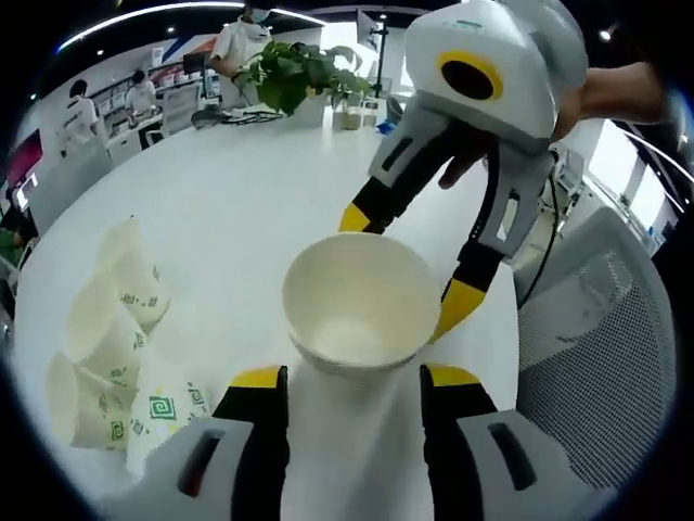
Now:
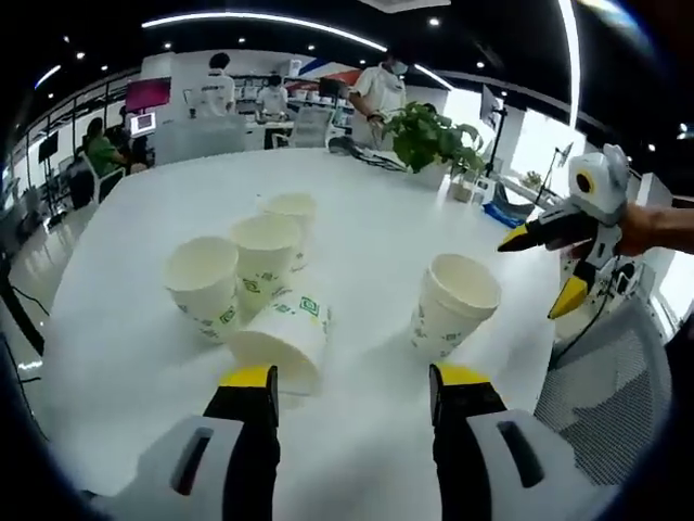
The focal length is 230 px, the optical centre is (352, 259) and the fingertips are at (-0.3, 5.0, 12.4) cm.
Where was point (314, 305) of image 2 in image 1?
[167, 404]
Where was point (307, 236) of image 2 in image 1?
[143, 277]
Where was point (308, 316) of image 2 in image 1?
[164, 425]
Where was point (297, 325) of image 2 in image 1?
[155, 446]
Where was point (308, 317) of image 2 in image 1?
[165, 427]
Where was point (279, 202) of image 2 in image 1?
[106, 249]
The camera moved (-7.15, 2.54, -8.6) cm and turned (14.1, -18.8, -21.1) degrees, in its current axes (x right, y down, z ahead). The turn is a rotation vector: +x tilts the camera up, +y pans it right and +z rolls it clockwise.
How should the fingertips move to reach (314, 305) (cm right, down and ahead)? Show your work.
Same point in image 1: (167, 404)
Lens distortion: too large to triangulate
Estimated depth ≈ 17.6 cm
Right of the camera ≈ -3.0 cm
Down from the camera ≈ 3.7 cm
Offset = (right, down, depth) - fingertips = (-3.0, 3.7, 17.6) - (-0.3, 5.0, 12.4) = (-2.7, -1.3, 5.2) cm
Between the fingers? no
